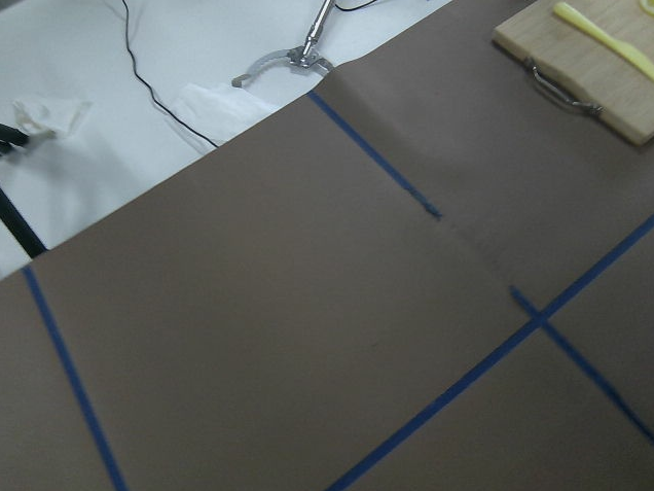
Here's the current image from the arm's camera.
Please tell me the depth of the spot at (x=542, y=296) as seen from the camera.
Answer:
The spot at (x=542, y=296) sits about 480 mm away.
Give the depth of the spot at (x=151, y=302) relative to the camera.
Answer:
The spot at (x=151, y=302) sits about 508 mm away.
depth of the spot at (x=15, y=467)
Answer:
The camera is 443 mm from the spot at (x=15, y=467).
Depth estimate for the spot at (x=536, y=358), please.
Answer:
I'd estimate 454 mm.
camera to the spot at (x=180, y=358) distance pls
Answer:
Depth: 478 mm.
